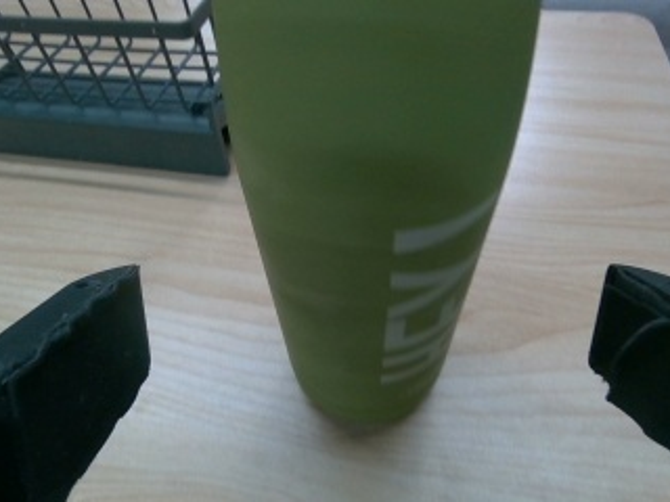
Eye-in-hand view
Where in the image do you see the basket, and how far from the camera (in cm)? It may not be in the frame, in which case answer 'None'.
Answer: [65, 95], 29.3 centimetres
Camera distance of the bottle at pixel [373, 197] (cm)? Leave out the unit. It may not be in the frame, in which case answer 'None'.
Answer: 9.3
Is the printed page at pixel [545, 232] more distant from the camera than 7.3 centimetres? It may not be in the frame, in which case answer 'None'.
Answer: None
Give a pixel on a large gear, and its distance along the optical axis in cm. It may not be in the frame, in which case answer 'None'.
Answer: None
